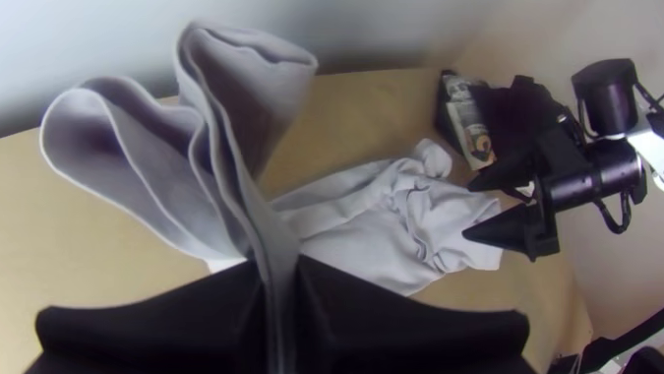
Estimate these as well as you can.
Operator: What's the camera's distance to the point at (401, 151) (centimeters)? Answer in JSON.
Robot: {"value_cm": 51.6}
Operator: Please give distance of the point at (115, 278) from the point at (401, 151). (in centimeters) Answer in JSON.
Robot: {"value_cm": 42.3}
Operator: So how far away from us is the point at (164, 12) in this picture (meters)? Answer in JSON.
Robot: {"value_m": 0.356}
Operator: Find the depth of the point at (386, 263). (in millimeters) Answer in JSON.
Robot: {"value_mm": 376}
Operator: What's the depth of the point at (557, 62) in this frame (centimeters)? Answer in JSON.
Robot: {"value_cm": 138.6}
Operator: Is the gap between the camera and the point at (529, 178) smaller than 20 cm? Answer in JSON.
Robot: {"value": false}
